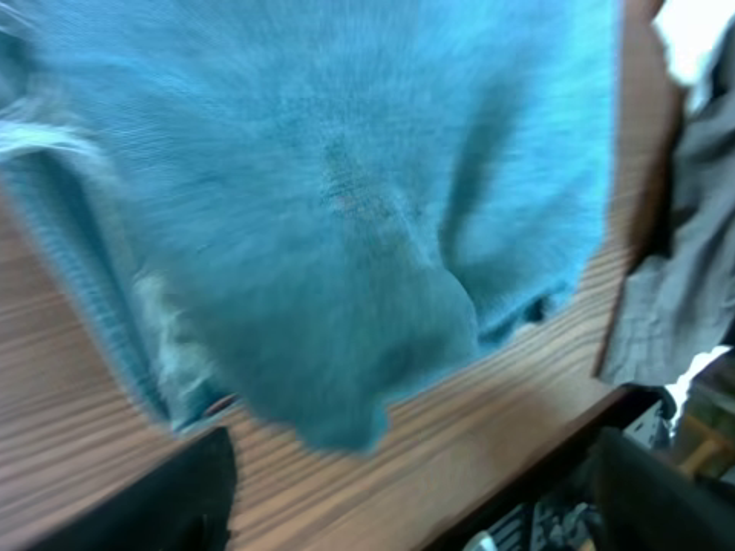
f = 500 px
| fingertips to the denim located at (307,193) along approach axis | 0.09m |
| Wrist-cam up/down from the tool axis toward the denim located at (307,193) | up |
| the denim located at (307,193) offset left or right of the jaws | 0.04m left |
